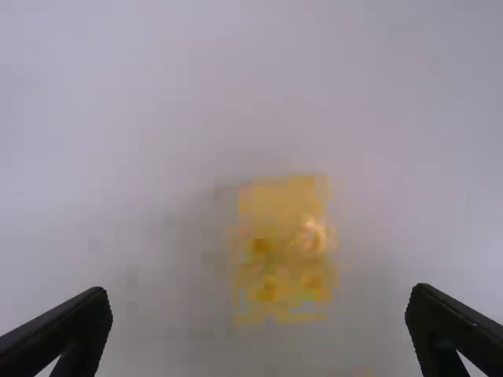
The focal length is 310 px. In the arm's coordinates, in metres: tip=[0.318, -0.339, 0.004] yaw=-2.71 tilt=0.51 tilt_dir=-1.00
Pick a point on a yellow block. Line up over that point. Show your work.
Yellow block: pixel (287, 207)
Spot straight below the gripper: (265, 277)
Gap right in the picture ≈ 0.009 m
Gap up in the picture ≈ 0.029 m
Picture right, in the arm's axes = (cos(yaw), sin(yaw)) = (cos(-2.71), sin(-2.71)) = (-0.908, -0.418)
Picture up, in the arm's axes = (-sin(yaw), cos(yaw)) = (0.418, -0.908)
Move = gap right · picture right + gap up · picture up = 0.009 · (-0.908, -0.418) + 0.029 · (0.418, -0.908) = (0.004, -0.030) m
Target = tip + move = (0.318, -0.339) + (0.004, -0.030) = (0.322, -0.369) m
Distance to move = √(0.004² + (-0.030)²) = 0.030 m
Lined up to begin with (within 0.02 m)? 0.030 ≥ 0.02, so no
